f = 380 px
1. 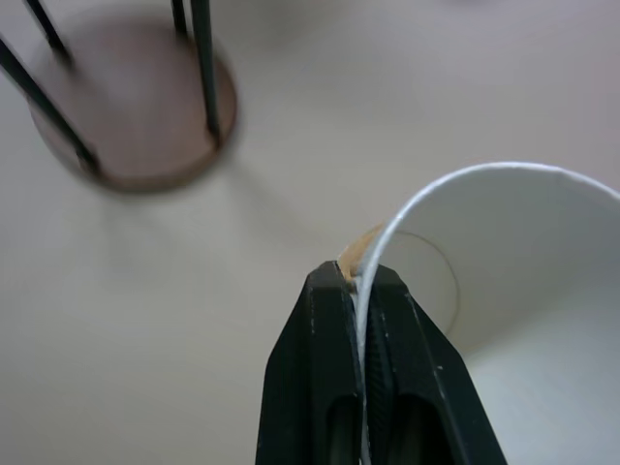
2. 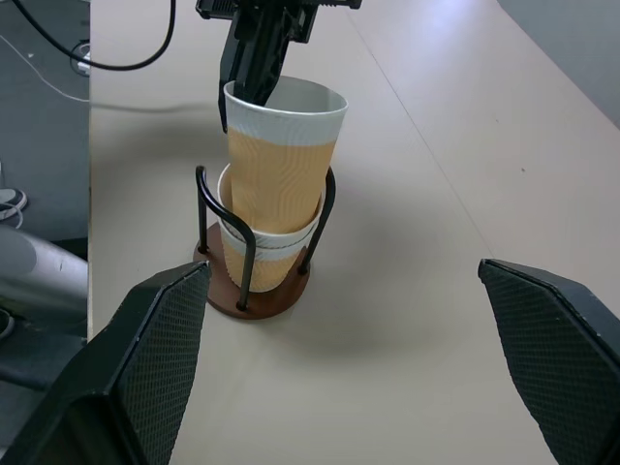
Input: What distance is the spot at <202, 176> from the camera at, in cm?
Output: 22.3
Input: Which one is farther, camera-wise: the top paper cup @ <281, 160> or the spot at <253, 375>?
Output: spot at <253, 375>
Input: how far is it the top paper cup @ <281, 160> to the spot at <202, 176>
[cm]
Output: 5.0
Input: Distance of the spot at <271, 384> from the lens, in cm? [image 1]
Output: 6.0
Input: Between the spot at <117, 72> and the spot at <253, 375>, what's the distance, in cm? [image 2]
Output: 38.4
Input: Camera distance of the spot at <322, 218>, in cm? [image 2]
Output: 26.5
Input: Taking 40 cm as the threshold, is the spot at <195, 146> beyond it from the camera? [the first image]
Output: no
